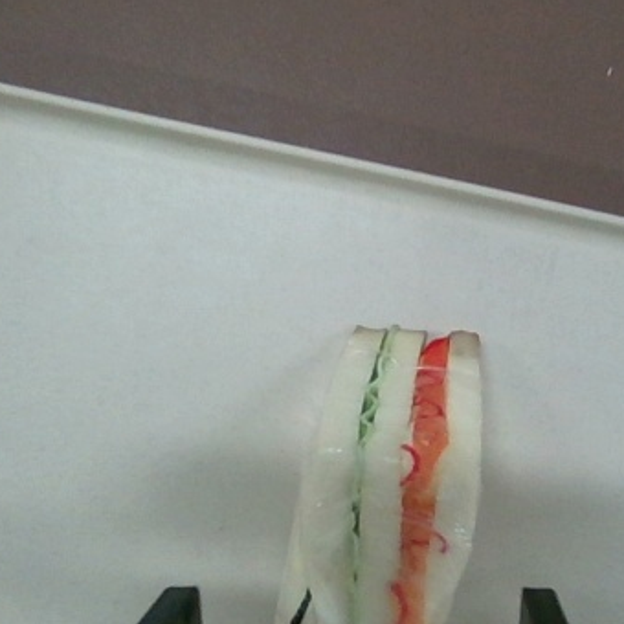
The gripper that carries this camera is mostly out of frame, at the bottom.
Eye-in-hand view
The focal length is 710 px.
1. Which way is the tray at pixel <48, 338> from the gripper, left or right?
Left.
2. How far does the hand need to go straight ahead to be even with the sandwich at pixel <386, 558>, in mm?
Around 34 mm.
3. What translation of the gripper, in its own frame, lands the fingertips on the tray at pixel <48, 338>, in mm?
Left by 116 mm, up by 53 mm, forward by 94 mm.
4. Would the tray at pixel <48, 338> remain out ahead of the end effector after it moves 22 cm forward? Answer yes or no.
No.
